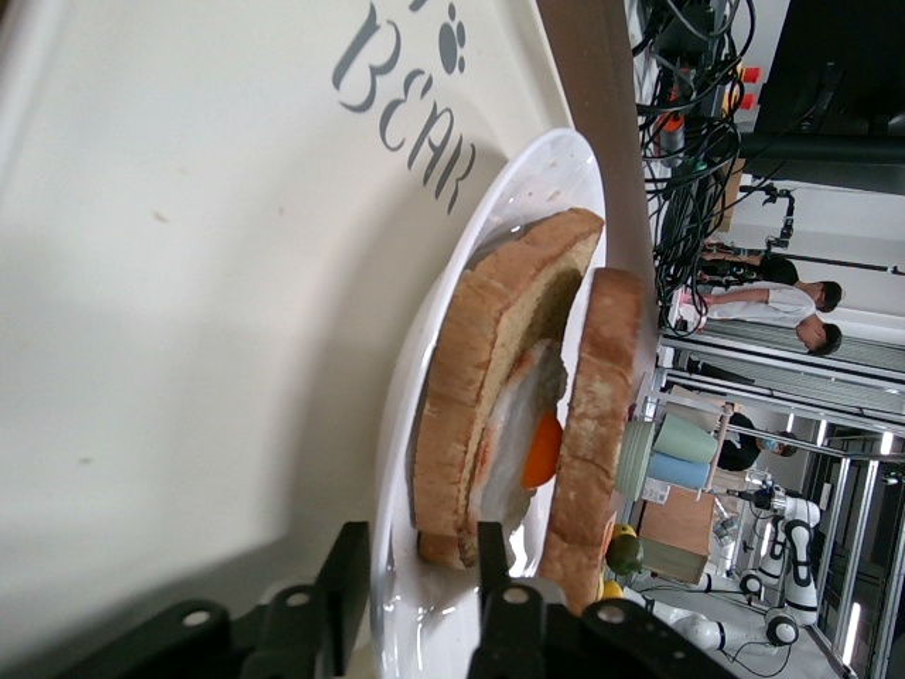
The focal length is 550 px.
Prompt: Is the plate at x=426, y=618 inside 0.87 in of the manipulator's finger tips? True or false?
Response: false

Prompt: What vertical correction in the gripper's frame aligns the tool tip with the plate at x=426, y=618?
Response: down 1.5 in

